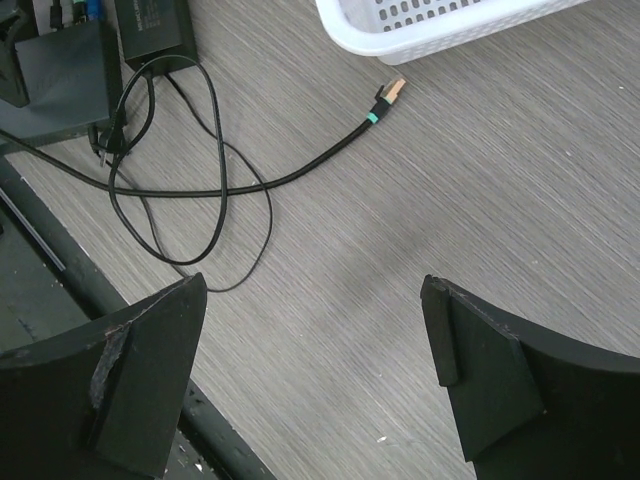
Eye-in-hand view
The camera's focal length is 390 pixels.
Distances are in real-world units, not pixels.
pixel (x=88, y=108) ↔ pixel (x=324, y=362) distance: 32.5 cm.
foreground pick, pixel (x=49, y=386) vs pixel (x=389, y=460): Pixel (x=49, y=386).
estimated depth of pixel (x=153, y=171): 38.2 cm.
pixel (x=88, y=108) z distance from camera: 37.0 cm.
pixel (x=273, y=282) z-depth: 35.4 cm.
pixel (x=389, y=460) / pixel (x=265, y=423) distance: 11.2 cm.
